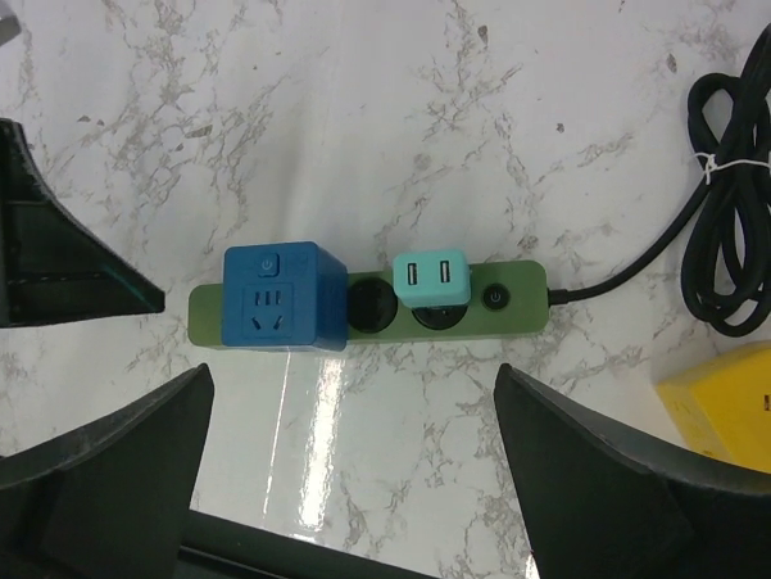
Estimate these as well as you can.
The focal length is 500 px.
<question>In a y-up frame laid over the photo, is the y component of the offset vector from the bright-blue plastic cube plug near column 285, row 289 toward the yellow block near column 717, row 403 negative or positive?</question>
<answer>negative</answer>
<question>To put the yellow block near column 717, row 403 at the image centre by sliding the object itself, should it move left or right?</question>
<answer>left</answer>
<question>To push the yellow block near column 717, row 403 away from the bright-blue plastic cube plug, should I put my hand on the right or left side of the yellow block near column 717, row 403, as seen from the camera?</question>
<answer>left</answer>
